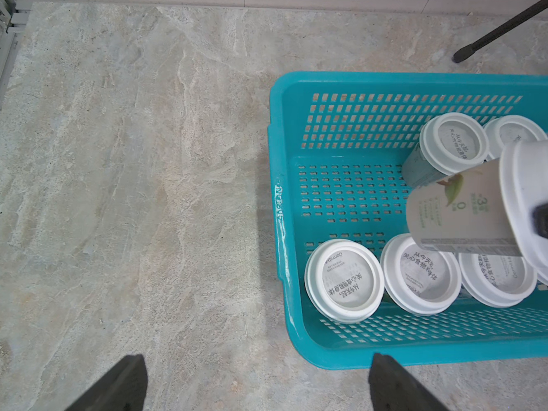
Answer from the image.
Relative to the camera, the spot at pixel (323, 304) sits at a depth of 24.2 cm.
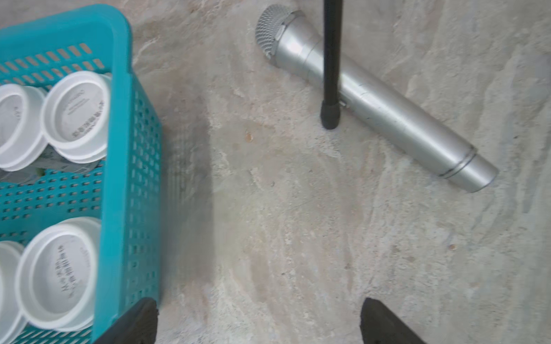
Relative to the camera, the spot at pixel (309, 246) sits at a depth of 21.4 cm.
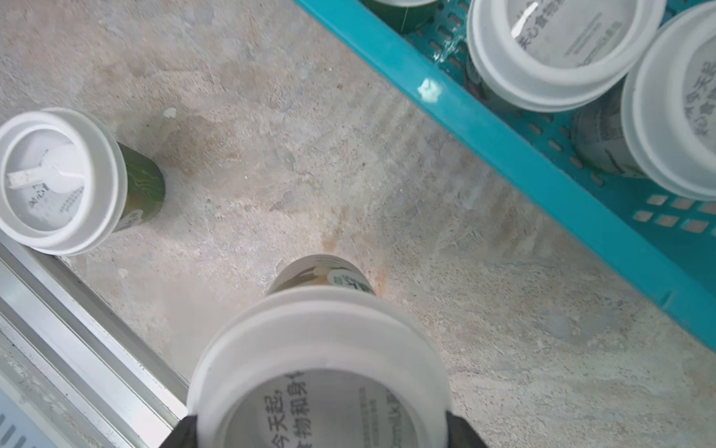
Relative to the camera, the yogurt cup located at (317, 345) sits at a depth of 7.6 cm.
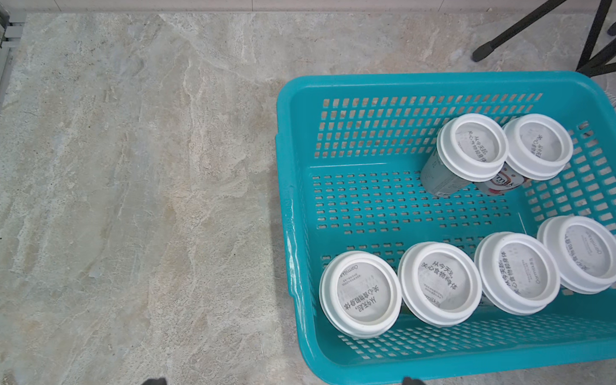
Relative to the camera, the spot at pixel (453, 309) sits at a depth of 25.0 cm.
